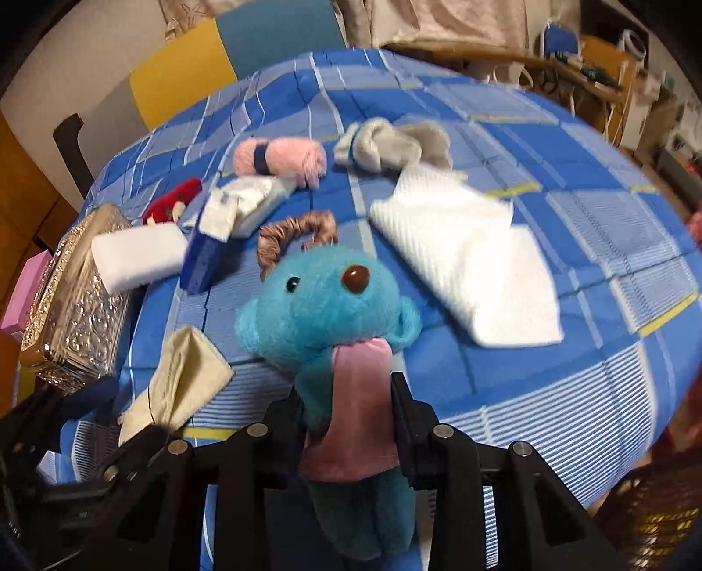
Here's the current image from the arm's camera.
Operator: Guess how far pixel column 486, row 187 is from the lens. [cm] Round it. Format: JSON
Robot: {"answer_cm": 20}
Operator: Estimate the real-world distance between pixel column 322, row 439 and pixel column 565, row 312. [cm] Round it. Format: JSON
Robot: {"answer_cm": 16}
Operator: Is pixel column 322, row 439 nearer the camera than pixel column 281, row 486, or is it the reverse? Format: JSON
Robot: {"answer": "pixel column 281, row 486"}
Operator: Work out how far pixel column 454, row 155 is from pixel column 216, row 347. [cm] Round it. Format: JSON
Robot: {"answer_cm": 28}
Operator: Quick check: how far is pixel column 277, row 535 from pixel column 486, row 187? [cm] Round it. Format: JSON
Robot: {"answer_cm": 30}
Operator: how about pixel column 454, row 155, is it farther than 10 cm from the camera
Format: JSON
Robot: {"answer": true}
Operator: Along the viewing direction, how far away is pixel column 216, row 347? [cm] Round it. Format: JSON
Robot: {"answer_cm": 18}
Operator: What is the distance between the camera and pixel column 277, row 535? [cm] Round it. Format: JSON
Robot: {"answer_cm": 11}
